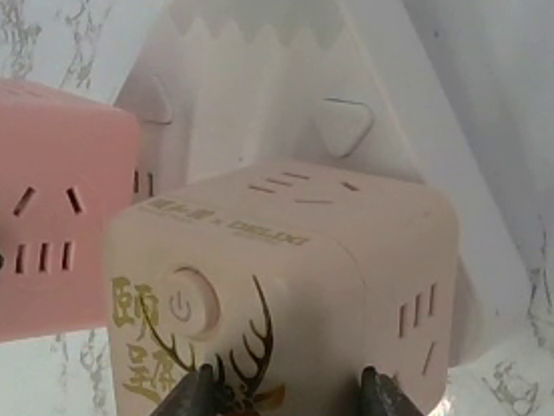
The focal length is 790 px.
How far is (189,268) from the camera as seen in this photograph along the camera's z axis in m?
0.145

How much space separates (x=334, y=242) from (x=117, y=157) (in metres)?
0.081

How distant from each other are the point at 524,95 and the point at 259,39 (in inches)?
2.82

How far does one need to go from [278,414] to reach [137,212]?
49mm

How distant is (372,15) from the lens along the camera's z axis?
0.648ft

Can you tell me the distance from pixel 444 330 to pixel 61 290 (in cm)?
9.6

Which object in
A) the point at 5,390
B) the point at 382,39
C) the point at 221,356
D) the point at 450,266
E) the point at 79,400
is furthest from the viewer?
the point at 5,390

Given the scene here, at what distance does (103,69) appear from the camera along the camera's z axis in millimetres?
305

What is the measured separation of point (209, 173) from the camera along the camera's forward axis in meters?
0.220

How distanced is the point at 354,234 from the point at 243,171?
0.044 m

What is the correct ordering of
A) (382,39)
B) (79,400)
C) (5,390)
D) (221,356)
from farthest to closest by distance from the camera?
(5,390)
(79,400)
(382,39)
(221,356)

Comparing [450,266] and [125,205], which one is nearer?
[450,266]

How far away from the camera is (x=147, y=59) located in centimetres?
23.1

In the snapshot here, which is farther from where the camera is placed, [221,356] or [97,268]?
[97,268]

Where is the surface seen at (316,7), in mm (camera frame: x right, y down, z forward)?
(10, -48, 195)

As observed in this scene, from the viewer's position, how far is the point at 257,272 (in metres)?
0.134

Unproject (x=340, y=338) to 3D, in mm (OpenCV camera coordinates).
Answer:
(11, 23, 136)

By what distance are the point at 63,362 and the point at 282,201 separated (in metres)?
0.190

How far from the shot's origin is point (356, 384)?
14.4 centimetres

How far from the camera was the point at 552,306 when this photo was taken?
0.203 metres

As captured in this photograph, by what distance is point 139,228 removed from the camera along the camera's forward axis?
15.2cm

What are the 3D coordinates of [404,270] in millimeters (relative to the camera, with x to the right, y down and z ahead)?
(25, 12, 151)

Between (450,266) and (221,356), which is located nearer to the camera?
(221,356)
